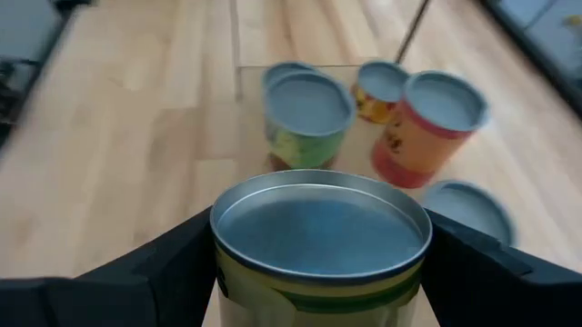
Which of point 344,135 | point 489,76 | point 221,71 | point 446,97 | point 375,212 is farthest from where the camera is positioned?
point 489,76

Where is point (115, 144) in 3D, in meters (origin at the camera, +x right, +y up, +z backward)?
(-0.191, 0.023, -0.324)

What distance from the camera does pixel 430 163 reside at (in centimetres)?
23.8

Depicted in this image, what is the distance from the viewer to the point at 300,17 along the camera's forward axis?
19.58 inches

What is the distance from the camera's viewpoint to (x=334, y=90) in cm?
22.0

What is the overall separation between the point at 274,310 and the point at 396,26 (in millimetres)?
547

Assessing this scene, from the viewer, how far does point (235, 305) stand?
0.081 metres

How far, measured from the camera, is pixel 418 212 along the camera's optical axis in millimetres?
96

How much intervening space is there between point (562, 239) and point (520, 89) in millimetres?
241

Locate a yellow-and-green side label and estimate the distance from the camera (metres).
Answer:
[320, 299], 0.070 metres

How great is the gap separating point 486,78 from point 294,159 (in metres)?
0.402

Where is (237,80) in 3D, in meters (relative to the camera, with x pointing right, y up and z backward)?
(-0.068, 0.114, -0.398)

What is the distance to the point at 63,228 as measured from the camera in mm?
268

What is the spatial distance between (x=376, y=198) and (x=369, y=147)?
0.649 feet

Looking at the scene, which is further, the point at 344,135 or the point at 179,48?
the point at 179,48

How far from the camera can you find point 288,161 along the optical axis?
21.3 centimetres

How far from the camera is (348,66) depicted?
436 millimetres
